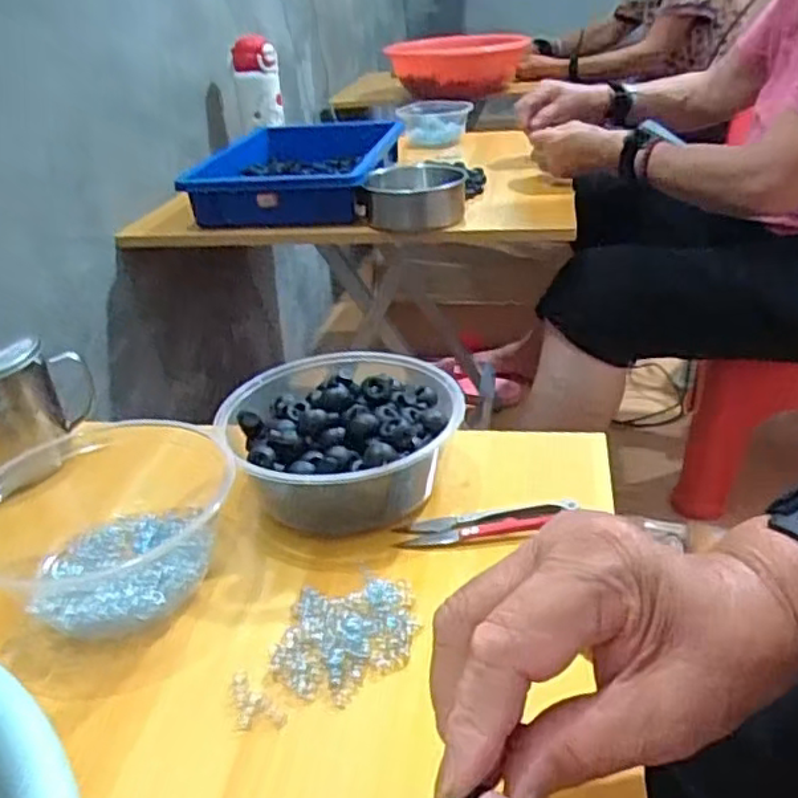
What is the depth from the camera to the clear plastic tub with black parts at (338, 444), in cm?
46.5
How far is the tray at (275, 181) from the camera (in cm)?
110.1
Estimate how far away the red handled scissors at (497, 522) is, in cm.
43.1
